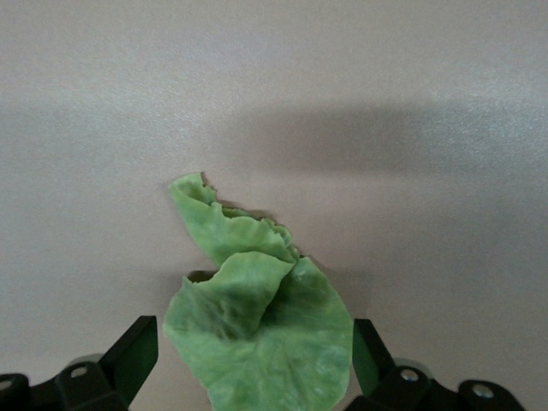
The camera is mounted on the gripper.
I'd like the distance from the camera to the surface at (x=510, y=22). 0.145m
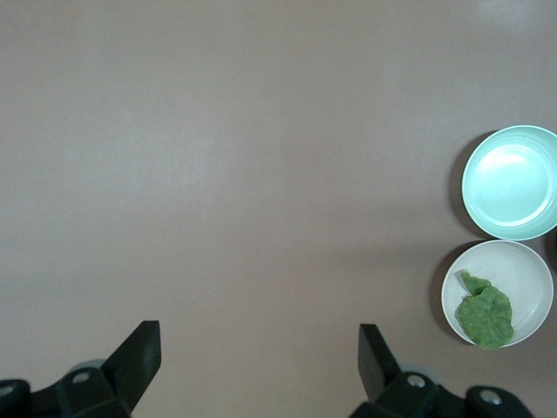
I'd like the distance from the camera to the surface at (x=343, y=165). 0.596m
